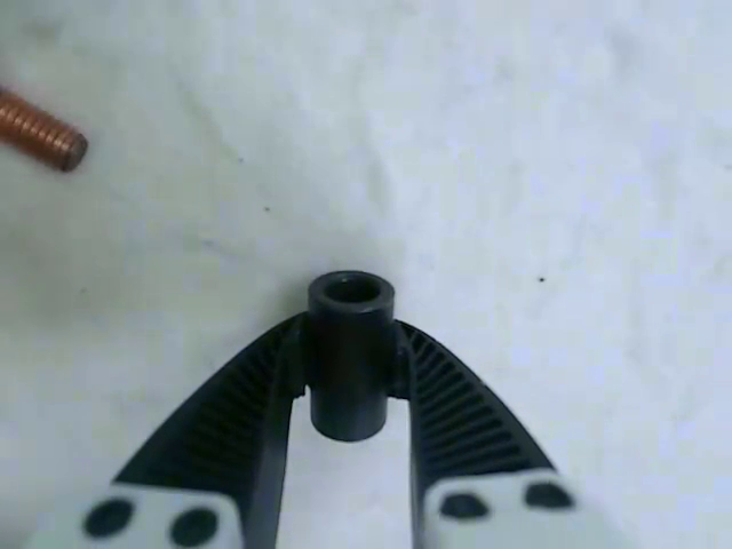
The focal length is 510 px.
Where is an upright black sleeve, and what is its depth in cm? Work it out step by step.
Position in the image: (351, 349)
Endpoints: (350, 271), (350, 442)
Span in the image = 442 - 271 = 171 px
True span ≈ 4.2 cm
Depth = focal length * true span / span in the image = 510 * 4.2 / 171 = 12.5 cm
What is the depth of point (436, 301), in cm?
13.0
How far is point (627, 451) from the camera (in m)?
0.148
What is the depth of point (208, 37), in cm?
10.9
